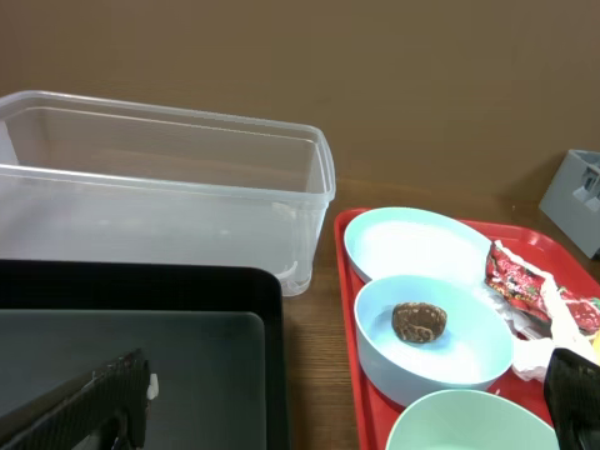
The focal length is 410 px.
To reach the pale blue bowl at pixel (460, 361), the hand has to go right.
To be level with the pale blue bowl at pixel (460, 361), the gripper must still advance 17.4cm.
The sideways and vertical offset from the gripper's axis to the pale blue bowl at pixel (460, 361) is 8.8cm to the right and 16.9cm down.
